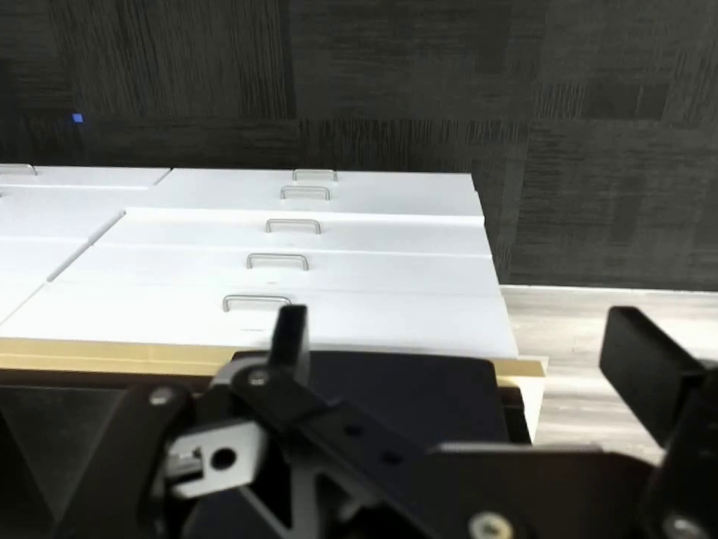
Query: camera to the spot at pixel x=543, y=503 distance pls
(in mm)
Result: about 85 millimeters
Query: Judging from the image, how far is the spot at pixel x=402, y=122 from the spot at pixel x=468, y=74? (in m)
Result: about 0.211 meters
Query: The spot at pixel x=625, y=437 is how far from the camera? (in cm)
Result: about 202.8 centimeters
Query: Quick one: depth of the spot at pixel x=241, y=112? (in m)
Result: about 1.526 meters
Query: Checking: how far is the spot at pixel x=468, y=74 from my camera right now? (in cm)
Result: about 143.3 centimeters
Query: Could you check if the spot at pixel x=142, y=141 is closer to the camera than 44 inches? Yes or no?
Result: no
